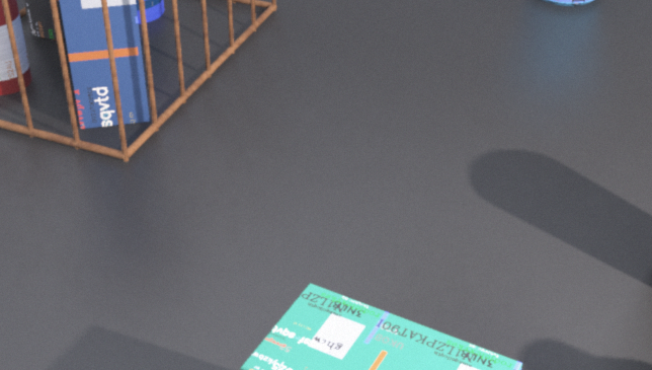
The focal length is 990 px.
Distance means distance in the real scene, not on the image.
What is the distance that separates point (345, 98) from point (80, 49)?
23.9 centimetres

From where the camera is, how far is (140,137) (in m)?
0.84

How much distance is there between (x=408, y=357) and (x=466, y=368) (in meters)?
0.03

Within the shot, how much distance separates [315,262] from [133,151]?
0.20 metres

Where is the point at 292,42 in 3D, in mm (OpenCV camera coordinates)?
(-34, -142, 988)

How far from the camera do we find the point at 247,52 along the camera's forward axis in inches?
38.21

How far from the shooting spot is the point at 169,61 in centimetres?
95.5

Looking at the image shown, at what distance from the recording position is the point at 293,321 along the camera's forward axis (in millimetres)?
539

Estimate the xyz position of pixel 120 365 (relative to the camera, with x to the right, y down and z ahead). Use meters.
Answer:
(-0.132, 0.116, 0.640)

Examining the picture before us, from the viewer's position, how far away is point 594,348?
25.83 inches

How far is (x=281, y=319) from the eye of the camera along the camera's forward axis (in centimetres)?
54.0

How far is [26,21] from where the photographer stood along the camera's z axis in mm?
1019

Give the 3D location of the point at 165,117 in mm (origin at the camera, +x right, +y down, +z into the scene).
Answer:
(-140, -59, 865)

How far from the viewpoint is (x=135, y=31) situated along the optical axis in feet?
2.68

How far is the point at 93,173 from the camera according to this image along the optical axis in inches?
31.79
